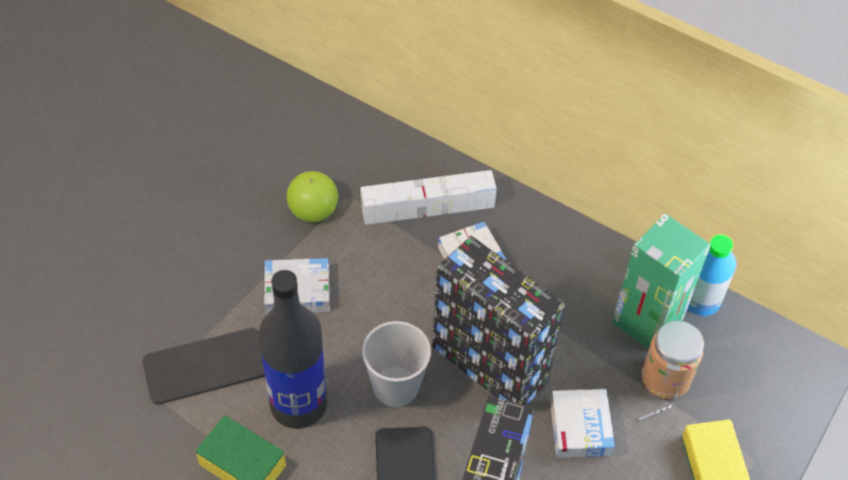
From where the camera sits, does the box located at (308, 282) lie nearer than the bottle located at (293, 356)? Answer yes or no. Answer: No.
From where the camera sits, does the phone located at (203, 366) lie nearer than the spot at (701, 221)? Answer yes or no. Answer: Yes.
From where the camera sits, does the spot at (400, 382) lie nearer than the spot at (162, 211)? Answer yes or no. Answer: Yes.
From where the camera sits, does the spot at (48, 23) lie nearer than the spot at (566, 304)? Answer yes or no. Answer: No.
How far does the camera sit from the jar located at (672, 359)? I need it in centimeters. Answer: About 167 cm from the camera.
